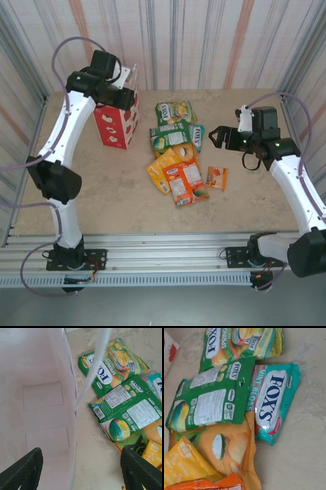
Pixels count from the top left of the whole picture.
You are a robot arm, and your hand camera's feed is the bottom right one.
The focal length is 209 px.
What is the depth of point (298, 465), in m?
0.300
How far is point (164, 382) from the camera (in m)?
0.488
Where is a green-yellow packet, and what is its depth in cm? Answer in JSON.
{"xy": [242, 334], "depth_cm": 37.9}
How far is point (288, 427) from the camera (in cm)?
32.2
